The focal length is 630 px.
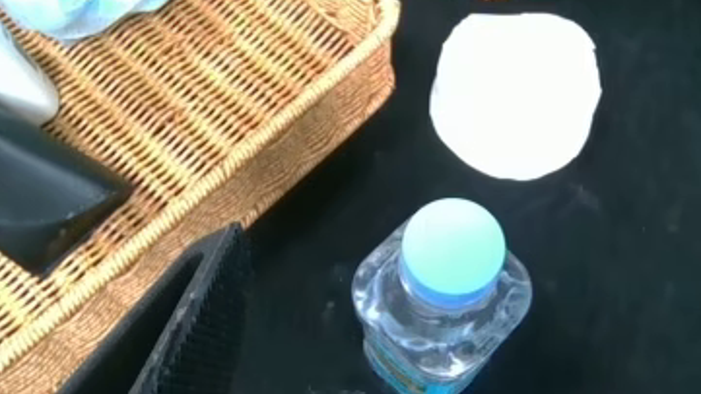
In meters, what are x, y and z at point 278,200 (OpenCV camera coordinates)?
(-0.040, 0.003, 0.374)

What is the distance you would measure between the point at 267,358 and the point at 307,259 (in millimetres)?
59

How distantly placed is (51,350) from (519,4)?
346 mm

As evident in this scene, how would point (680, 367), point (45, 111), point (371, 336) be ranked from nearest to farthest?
point (371, 336) < point (680, 367) < point (45, 111)

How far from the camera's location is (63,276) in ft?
1.158

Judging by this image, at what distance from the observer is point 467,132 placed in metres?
0.362

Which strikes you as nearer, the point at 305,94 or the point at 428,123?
the point at 305,94

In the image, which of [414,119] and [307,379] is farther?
[414,119]

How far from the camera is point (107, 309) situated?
1.009 ft

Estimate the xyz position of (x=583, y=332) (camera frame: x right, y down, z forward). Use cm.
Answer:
(13.0, 7.5, 33.1)

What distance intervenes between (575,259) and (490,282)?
0.618 feet

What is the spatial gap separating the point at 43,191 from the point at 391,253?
0.592 feet

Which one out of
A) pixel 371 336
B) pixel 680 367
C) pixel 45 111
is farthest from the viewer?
pixel 45 111

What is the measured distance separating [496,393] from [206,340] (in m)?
0.253

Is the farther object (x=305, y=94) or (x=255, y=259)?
(x=255, y=259)

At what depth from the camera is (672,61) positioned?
0.404 meters

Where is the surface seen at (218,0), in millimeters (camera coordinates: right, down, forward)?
(-80, -121, 418)

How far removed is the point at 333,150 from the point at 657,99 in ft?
0.694

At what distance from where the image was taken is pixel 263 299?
35.1 centimetres

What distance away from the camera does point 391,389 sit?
0.326 m

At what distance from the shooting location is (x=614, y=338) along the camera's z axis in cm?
32.9

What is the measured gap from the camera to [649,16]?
16.52 inches

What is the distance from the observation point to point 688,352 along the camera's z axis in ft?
1.061
